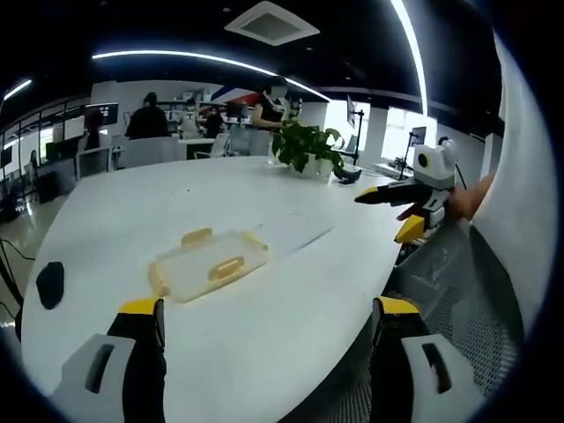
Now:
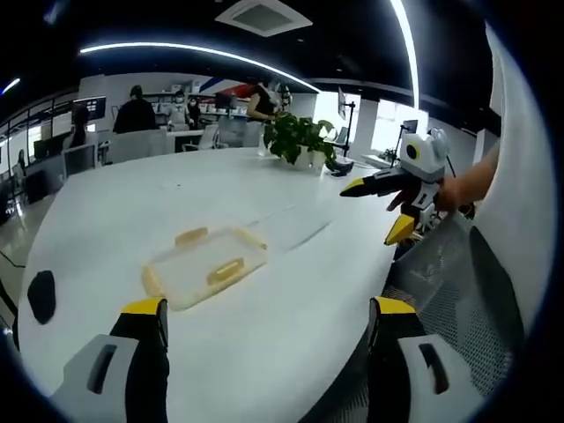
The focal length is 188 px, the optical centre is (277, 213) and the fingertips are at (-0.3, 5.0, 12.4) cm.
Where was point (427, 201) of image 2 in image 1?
[437, 205]
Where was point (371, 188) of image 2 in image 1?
[384, 196]
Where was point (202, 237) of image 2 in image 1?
[206, 238]
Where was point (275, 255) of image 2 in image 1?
[277, 256]
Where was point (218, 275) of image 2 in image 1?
[219, 271]
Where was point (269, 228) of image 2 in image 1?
[272, 231]
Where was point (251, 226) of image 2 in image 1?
[255, 229]
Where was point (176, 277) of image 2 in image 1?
[179, 273]
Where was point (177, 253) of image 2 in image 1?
[182, 251]
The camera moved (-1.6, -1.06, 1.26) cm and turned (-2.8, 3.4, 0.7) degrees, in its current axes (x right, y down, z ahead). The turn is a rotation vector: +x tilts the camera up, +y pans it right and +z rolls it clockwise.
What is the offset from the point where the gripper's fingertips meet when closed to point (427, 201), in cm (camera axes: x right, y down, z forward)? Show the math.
Match in image 1: (437, 205)
Lens distortion: too large to triangulate
Estimated depth ≈ 20.7 cm
Right of the camera ≈ 21.9 cm
Down from the camera ≈ -1.8 cm
Offset = (right, down, depth) - fingertips = (21.9, -1.8, 20.7) - (-0.3, 5.0, 12.4) = (22.2, -6.8, 8.3) cm
Is that point where the fingertips would close? no
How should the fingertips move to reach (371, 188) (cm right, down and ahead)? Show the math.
Match in image 1: (384, 196)
Lens distortion: too large to triangulate
Estimated depth ≈ 28.9 cm
Right of the camera ≈ 16.0 cm
Down from the camera ≈ -4.3 cm
Offset = (right, down, depth) - fingertips = (16.0, -4.3, 28.9) - (-0.3, 5.0, 12.4) = (16.3, -9.3, 16.5) cm
Is that point where the fingertips would close? no
